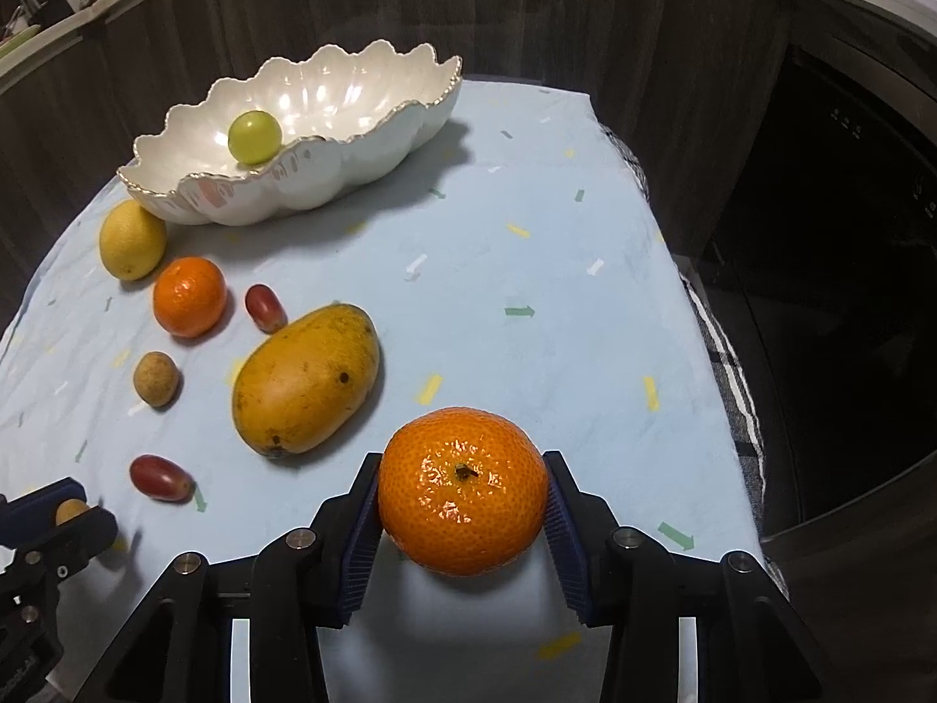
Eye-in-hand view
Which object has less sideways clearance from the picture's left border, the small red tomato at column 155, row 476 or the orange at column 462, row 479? the small red tomato
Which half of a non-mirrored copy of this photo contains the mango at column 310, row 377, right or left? left
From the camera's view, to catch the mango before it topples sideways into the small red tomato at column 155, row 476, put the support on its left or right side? left
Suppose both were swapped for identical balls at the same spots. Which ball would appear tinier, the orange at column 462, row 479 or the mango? the mango
